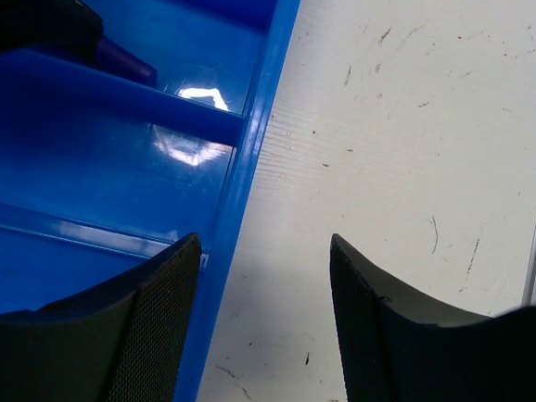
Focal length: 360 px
Operator: From the tips of the fingers, how far is it to the blue tray at x=105, y=166? Report lengths in inches.
Robot: 5.4 in
